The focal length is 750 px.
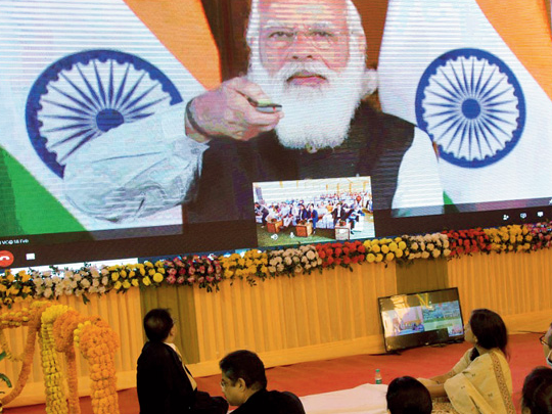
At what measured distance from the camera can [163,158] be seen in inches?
266

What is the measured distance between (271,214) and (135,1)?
2.26 metres

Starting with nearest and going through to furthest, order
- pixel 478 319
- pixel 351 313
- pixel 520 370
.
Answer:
pixel 478 319 → pixel 520 370 → pixel 351 313

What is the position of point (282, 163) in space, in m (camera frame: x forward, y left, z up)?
(7.07, -0.06, 0.41)

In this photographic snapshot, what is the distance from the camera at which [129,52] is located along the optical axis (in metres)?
6.73

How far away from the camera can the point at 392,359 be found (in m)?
6.86

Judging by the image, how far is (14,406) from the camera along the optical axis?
6191 mm

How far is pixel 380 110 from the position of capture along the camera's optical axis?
24.3 ft

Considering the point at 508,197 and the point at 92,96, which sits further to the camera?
the point at 508,197

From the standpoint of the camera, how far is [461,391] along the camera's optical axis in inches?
154

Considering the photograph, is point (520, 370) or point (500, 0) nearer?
point (520, 370)

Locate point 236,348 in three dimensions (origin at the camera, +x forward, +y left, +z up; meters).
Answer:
(6.73, 0.35, -1.27)

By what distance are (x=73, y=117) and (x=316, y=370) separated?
120 inches

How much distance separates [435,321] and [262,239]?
1.93 m

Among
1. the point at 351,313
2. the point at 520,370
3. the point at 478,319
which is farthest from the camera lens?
the point at 351,313

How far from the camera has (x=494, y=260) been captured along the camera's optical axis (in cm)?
765

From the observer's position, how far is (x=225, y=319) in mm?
6784

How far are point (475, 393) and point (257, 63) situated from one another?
413 cm

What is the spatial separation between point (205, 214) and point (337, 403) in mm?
2351

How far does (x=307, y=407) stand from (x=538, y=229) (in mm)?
3783

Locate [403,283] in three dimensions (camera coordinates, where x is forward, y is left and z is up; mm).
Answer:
(7351, -1263, -761)

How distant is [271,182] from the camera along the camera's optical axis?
7.02m
